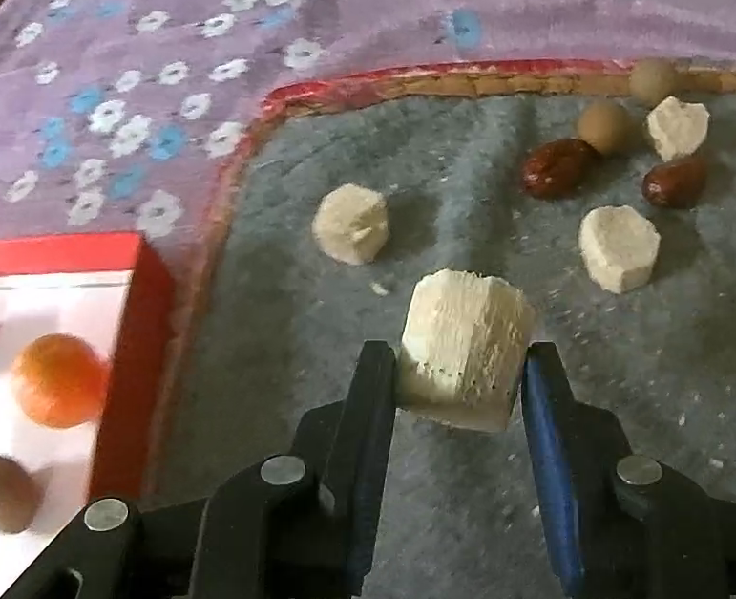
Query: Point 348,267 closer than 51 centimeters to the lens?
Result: yes
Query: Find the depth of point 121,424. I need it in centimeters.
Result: 17 centimeters
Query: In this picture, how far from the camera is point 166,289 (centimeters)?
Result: 20 centimeters
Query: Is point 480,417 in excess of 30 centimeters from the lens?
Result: no
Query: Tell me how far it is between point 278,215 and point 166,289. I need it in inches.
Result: 2 inches
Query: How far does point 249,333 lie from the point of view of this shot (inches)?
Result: 8 inches
